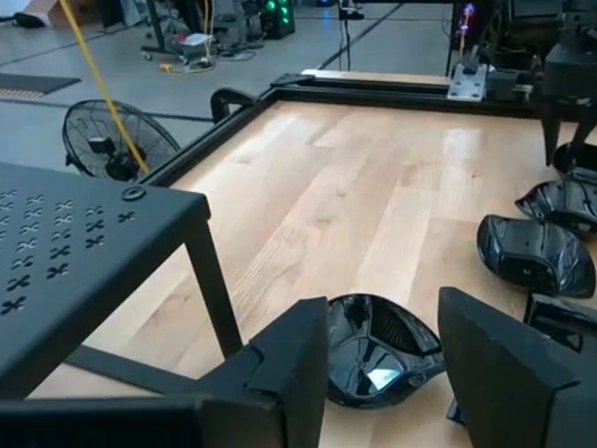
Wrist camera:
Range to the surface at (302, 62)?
392.8 cm
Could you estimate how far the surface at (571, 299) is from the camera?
29.9 cm
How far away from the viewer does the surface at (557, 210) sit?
34.7 cm
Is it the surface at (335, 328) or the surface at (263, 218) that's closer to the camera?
The surface at (335, 328)
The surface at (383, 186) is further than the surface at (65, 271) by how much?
31.8 cm
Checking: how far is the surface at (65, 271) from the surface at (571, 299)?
32.4 cm
